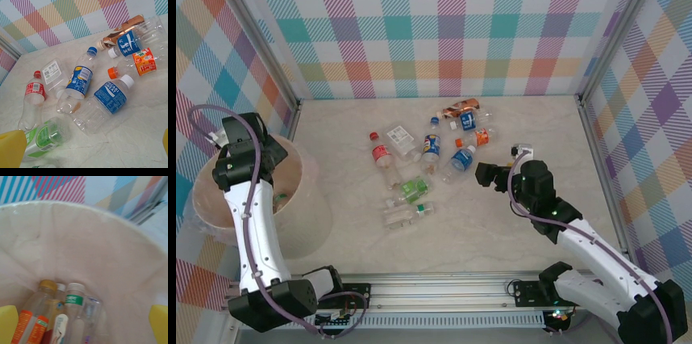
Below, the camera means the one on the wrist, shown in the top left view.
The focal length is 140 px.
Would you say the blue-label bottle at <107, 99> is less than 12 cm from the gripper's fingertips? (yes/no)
no
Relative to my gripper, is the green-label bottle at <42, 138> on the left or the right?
left
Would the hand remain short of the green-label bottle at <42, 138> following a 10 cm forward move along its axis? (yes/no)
yes
